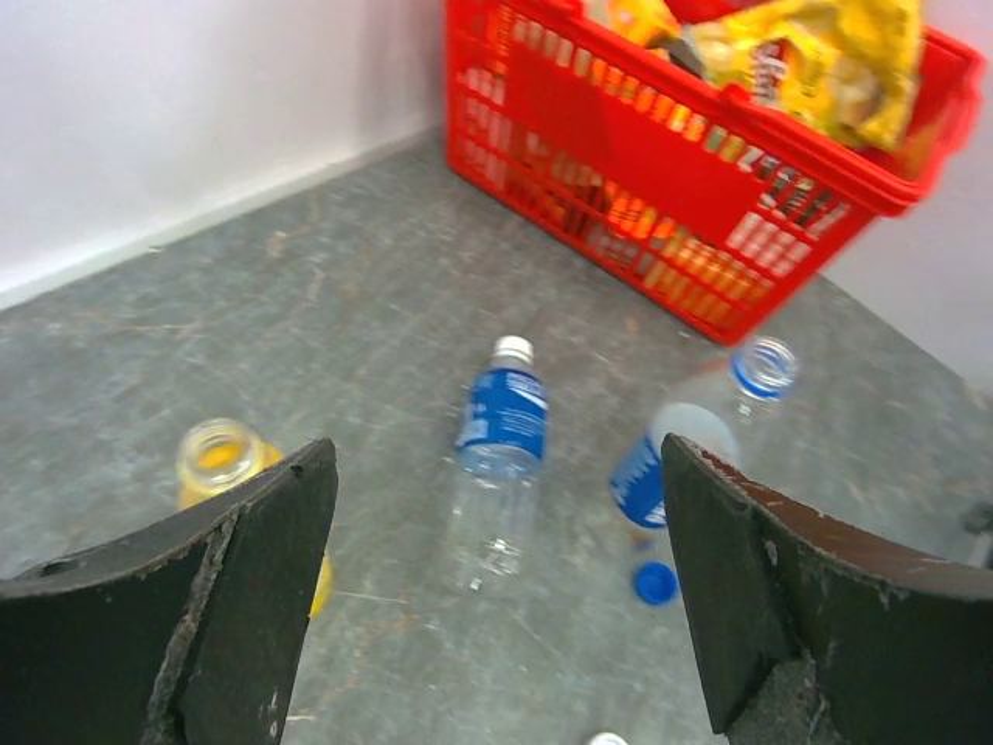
toward the blue cap at (657,585), the camera-relative depth direction for the juice bottle at (222,453): farther
Pushing the juice bottle at (222,453) to the white cap at (518,348) moves it, in depth from the camera, farther
In the frame, the juice bottle at (222,453) relative to the blue label at (508,404) is on the left.
